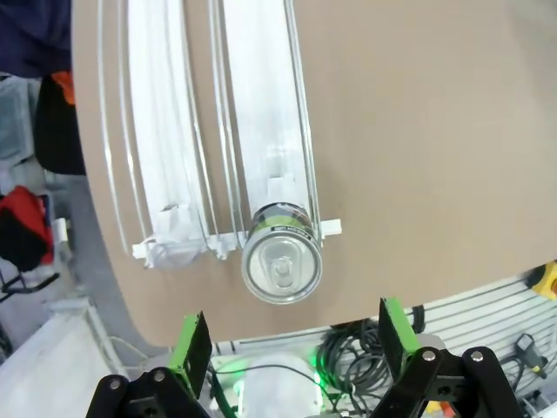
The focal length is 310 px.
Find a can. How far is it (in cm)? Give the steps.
Position in the image: (281, 257)
Edges: (243, 252), (320, 252)
Size in pixels = 320 - 243 = 77 px
True size ~ 5.1 cm
Distance from the camera = focal length * true size / size in pixels = 310 * 5.1 / 77 = 20.5 cm
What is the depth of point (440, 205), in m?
0.351
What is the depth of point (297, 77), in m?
0.308
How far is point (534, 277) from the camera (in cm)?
53.7
